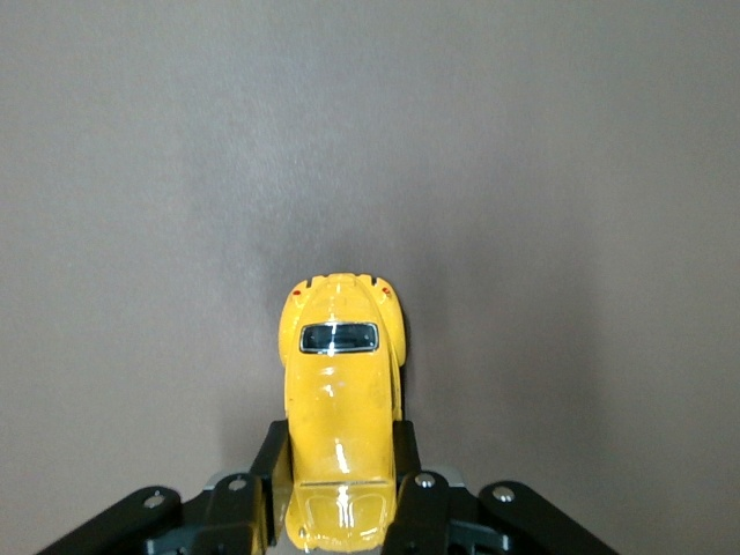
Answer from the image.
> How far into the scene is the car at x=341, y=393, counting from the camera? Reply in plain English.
Looking through the camera, the car at x=341, y=393 is about 14.3 centimetres away.
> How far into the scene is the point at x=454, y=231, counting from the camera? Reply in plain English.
Looking through the camera, the point at x=454, y=231 is about 18.0 centimetres away.
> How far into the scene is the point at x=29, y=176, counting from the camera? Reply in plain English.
Looking through the camera, the point at x=29, y=176 is about 17.6 centimetres away.
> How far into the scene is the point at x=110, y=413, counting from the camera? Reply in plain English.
Looking through the camera, the point at x=110, y=413 is about 18.1 centimetres away.
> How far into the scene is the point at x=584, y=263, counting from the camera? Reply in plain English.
Looking through the camera, the point at x=584, y=263 is about 18.1 centimetres away.
